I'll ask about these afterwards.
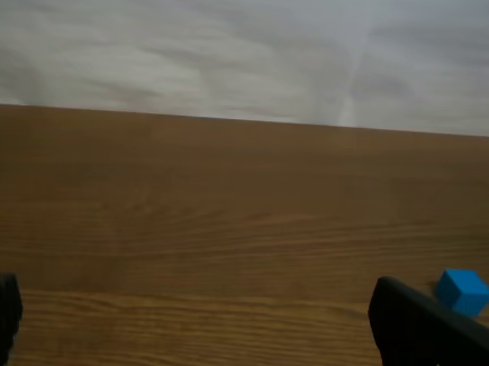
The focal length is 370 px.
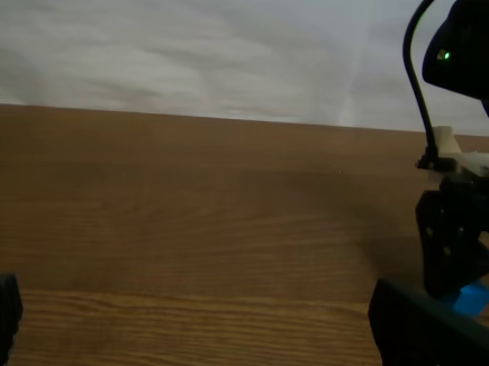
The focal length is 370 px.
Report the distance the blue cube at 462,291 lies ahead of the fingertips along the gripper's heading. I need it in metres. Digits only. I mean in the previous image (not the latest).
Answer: 0.163
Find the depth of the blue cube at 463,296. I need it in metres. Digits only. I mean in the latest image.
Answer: 0.299
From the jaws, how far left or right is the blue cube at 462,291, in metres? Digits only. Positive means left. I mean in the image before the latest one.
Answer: -0.214
